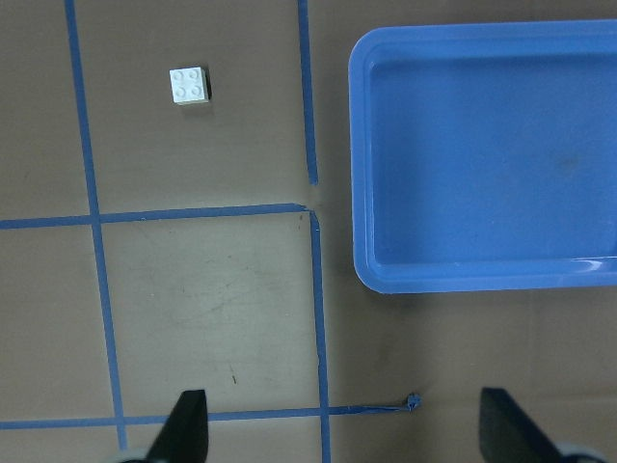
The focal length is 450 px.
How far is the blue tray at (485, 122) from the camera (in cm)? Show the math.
Real span ~ 26.3 cm
Edges: (482, 25), (489, 289)
Apparent span = sqrt((489 - 482)**2 + (289 - 25)**2) = 264 px
Depth = focal length * real span / apparent span = 450 * 26.3 / 264 = 44.8 cm
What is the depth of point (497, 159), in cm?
47.6
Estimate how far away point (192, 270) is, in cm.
49.8
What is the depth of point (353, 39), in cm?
46.2
